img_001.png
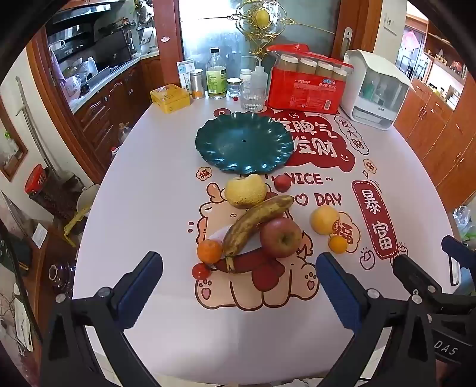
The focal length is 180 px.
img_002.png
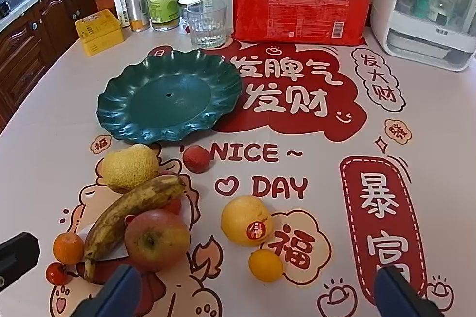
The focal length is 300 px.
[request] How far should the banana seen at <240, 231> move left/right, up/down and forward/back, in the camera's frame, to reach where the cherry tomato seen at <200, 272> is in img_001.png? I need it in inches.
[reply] left by 2.4, down by 2.4 and back by 1.0
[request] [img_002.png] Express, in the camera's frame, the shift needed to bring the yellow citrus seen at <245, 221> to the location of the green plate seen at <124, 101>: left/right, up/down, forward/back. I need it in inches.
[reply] left by 8.4, up by 6.9 and forward by 6.5
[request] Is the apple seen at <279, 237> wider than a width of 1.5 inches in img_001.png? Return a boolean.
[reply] true
